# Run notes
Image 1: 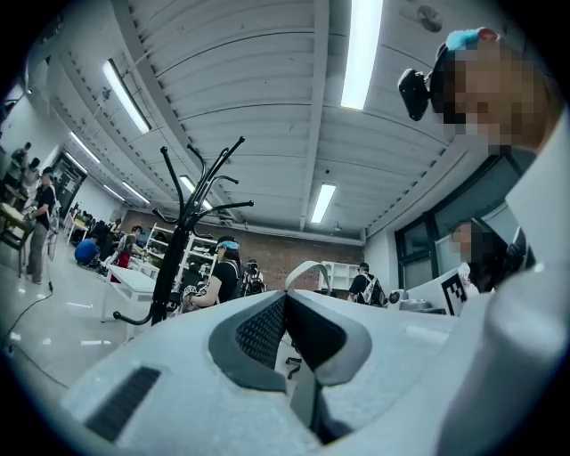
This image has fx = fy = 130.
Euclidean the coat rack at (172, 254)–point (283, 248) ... 346 centimeters
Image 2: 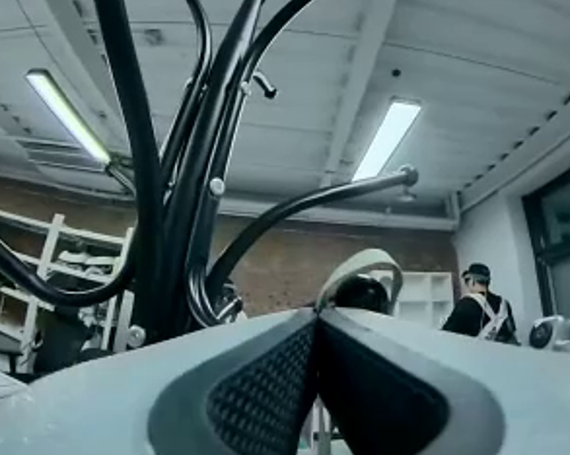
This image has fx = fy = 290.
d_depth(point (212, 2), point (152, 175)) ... 121 centimeters
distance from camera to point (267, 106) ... 222 centimeters
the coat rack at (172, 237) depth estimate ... 18 centimeters
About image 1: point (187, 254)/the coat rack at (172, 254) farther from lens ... point (187, 254)
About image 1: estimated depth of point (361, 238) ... 348 centimeters
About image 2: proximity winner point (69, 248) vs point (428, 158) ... point (428, 158)
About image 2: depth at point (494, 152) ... 244 centimeters
